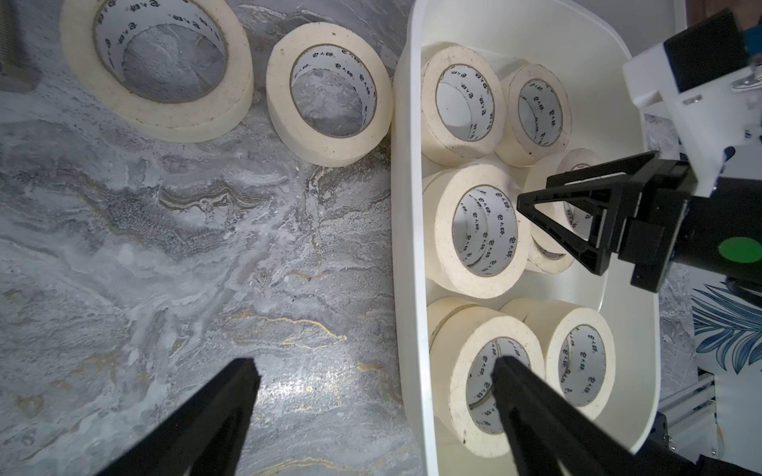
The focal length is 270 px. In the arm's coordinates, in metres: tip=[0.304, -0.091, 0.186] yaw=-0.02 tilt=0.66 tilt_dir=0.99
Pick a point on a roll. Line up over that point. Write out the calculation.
Roll: pixel (321, 45)
Spot straight below the gripper: (307, 293)
Offset right in the image ≈ 0.004 m
Offset up in the image ≈ 0.209 m
Image right, in the arm's axes = (cos(yaw), sin(yaw)) = (cos(-0.02), sin(-0.02)) = (1.000, -0.020)
Image up, in the arm's axes = (-sin(yaw), cos(yaw)) = (0.020, 1.000)
Move = offset right × image right + offset up × image up = 0.004 × (1.000, -0.020) + 0.209 × (0.020, 1.000) = (0.008, 0.209) m
New position = tip + move = (0.304, -0.091) + (0.008, 0.209) = (0.312, 0.118) m
Distance to move = √(0.008² + 0.209²) = 0.209 m
Lined up before moving (within 0.02 m)? 0.209 ≥ 0.02, so no
